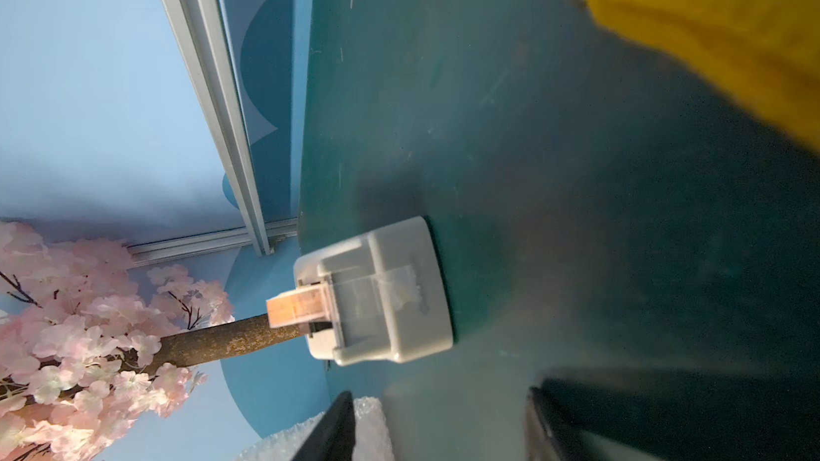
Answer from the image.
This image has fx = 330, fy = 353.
Operator: What left-right shift would put the TCP in line with the beige hard-plastic tape dispenser near (383, 295)?
Robot: 22 millimetres left.
Operator: Tool tip moves 20 millimetres along its heading. Still short of the beige hard-plastic tape dispenser near (383, 295) afterwards? True or false?
Robot: True.
